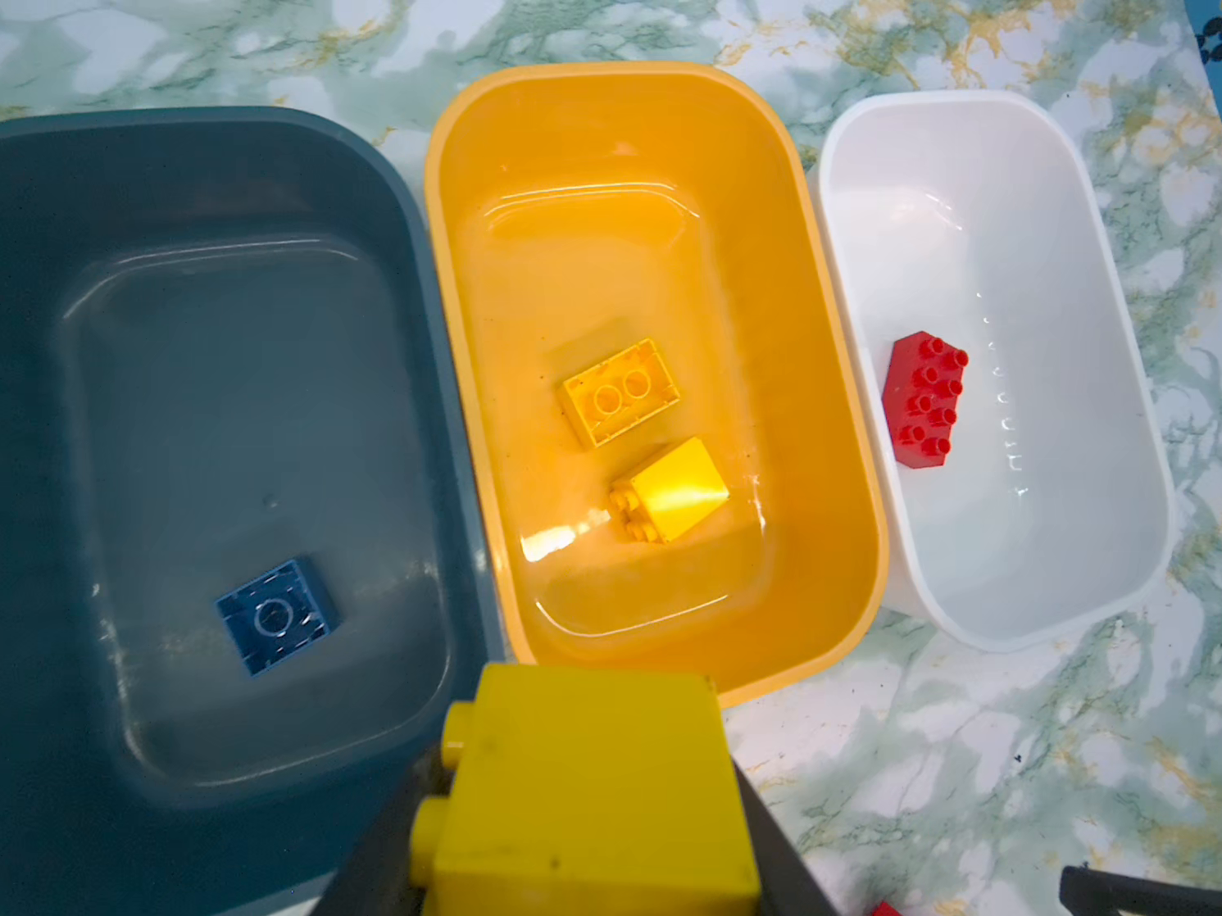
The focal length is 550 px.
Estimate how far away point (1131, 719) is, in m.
0.330
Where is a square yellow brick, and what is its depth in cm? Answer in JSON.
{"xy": [587, 792], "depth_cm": 7.5}
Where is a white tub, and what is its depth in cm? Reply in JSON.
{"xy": [1111, 340], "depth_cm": 27.8}
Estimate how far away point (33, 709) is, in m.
0.186
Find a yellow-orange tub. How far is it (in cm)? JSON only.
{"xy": [847, 478], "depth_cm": 24.0}
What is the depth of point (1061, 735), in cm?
31.8
